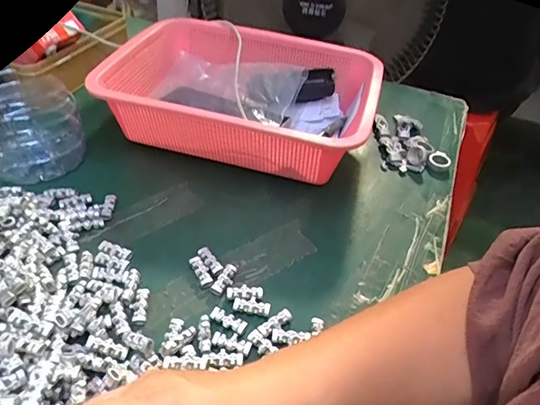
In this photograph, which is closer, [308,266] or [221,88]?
[308,266]

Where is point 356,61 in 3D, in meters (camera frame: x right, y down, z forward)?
(0.105, -0.171, 0.530)

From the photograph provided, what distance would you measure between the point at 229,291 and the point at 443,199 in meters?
0.26

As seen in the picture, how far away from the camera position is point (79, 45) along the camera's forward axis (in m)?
0.56

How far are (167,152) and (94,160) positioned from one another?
0.257ft

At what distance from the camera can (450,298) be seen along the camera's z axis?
0.977 ft

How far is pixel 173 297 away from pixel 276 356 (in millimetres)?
134

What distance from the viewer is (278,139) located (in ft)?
1.36

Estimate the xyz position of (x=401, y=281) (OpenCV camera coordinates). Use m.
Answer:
(0.119, 0.072, 0.399)

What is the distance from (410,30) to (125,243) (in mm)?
540

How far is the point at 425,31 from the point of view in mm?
675

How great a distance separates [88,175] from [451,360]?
38.1 cm

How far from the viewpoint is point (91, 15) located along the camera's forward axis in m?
0.65

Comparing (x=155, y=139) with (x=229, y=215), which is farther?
(x=155, y=139)

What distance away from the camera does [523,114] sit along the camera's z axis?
192.0 centimetres

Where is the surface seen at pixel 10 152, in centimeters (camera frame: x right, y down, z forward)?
(-25.7, -5.0, 43.5)

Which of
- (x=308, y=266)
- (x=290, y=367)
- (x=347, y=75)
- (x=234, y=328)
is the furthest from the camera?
(x=347, y=75)

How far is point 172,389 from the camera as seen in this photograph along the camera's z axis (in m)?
0.20

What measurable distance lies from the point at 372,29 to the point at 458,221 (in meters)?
0.71

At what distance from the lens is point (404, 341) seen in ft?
0.90

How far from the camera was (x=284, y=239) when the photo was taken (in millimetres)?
424

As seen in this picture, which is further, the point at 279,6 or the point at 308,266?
the point at 279,6

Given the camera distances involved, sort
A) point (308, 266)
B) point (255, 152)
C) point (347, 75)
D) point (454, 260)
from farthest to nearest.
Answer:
point (454, 260) > point (347, 75) > point (255, 152) > point (308, 266)
